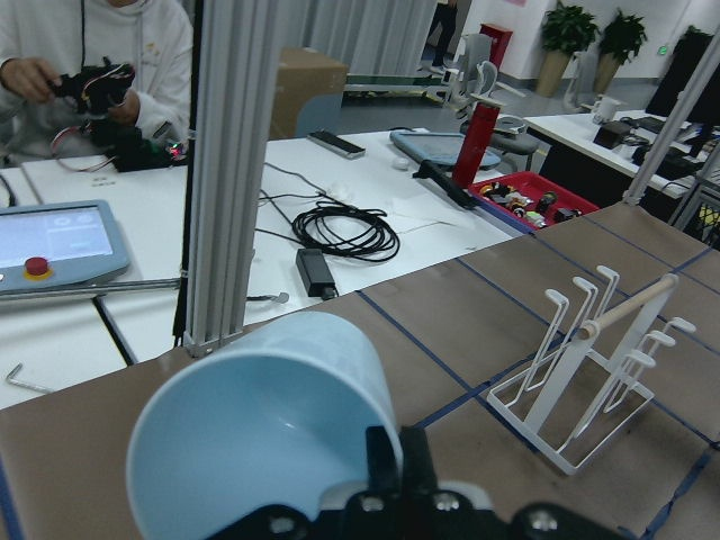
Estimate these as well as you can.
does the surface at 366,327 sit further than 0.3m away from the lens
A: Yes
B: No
A
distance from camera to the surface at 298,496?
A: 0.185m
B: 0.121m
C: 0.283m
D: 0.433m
A
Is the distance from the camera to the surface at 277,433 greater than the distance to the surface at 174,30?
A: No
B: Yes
A
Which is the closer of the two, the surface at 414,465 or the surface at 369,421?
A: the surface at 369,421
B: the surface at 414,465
B
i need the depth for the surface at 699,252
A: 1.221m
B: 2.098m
A
